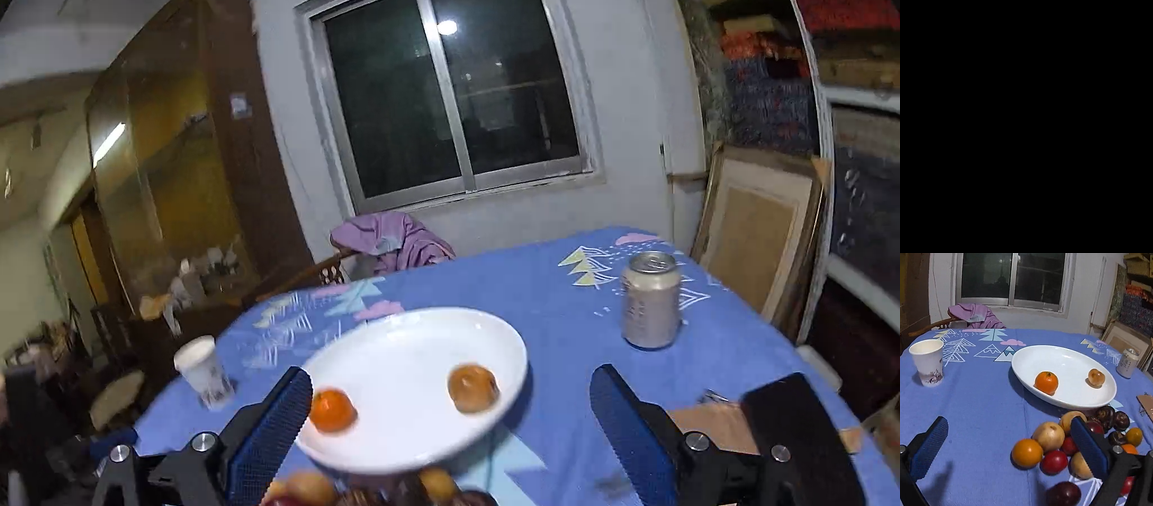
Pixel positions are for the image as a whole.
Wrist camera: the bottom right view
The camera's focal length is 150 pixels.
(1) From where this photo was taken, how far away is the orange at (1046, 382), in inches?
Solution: 10.7
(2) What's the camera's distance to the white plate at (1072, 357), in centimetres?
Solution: 43.5
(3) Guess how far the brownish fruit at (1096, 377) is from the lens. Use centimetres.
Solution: 32.7
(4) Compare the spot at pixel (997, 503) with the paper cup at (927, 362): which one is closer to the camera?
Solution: spot at pixel (997, 503)
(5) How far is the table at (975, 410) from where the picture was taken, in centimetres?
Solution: 24.0
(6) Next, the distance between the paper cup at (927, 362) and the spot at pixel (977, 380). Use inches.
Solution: 4.5
